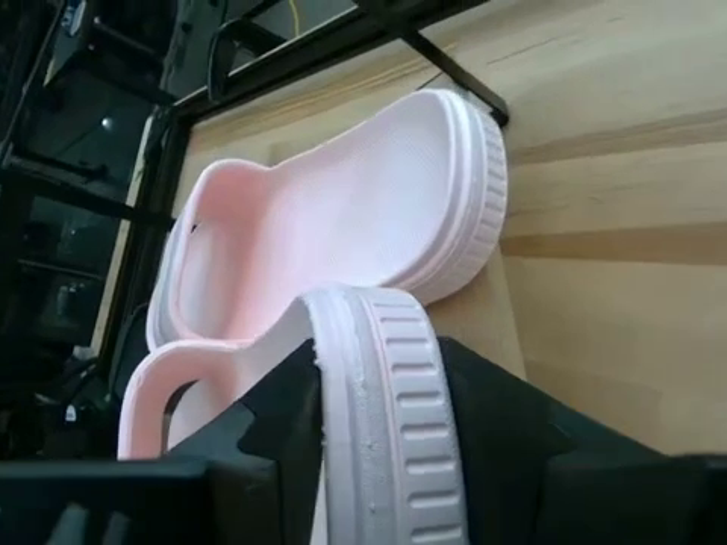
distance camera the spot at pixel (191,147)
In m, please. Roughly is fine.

0.54

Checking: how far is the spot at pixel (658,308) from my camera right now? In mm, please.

180

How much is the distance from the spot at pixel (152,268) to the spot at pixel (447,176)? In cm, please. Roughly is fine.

46

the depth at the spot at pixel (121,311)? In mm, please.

551

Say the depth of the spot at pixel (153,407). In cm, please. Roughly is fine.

18

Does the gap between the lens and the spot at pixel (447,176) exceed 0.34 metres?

nope

